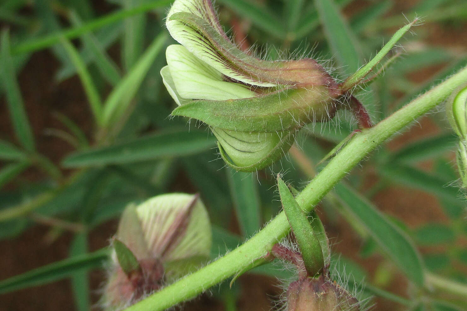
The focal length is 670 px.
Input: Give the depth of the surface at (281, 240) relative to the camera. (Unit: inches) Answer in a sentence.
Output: Looking through the camera, the surface at (281, 240) is about 2.2 in away.
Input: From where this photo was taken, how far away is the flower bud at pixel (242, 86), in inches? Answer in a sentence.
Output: The range from the camera to the flower bud at pixel (242, 86) is 2.2 in.
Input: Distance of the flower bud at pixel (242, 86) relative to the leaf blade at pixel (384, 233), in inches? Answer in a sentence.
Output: The leaf blade at pixel (384, 233) and the flower bud at pixel (242, 86) sit about 1.1 in from each other.
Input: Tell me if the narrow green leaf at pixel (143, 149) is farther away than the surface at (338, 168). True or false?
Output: True
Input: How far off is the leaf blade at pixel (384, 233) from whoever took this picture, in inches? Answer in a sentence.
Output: The depth of the leaf blade at pixel (384, 233) is 2.9 in.
